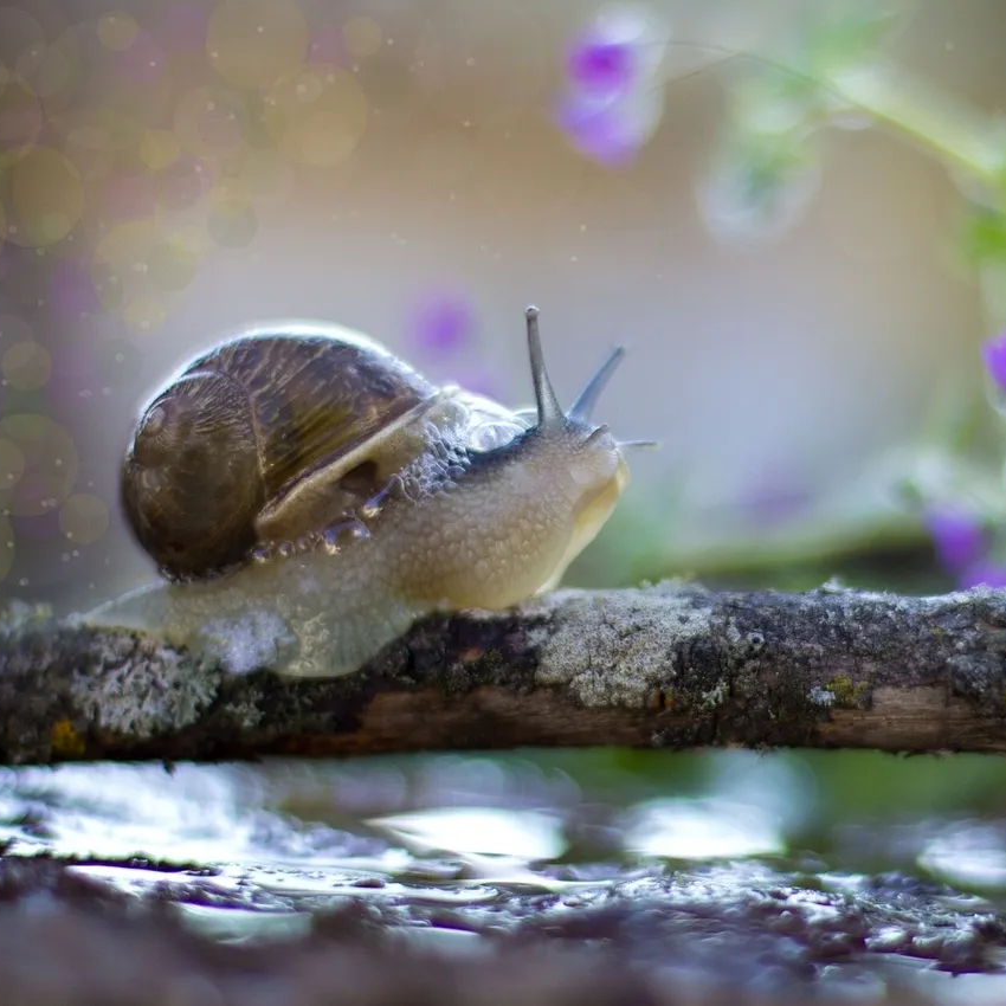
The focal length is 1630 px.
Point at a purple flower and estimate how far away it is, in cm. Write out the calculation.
Pixel: (605, 128)
Opposite edges: (556, 117), (650, 137)
Size in the image = √((650 - 556)² + (137 - 117)²) = 96 px
Physical size ≈ 1.0 cm
Depth = focal length × physical size / size in the image = 1630 × 1.0 / 96 = 17.0 cm
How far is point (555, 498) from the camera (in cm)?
14.6
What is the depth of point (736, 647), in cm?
12.1
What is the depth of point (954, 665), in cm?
11.7
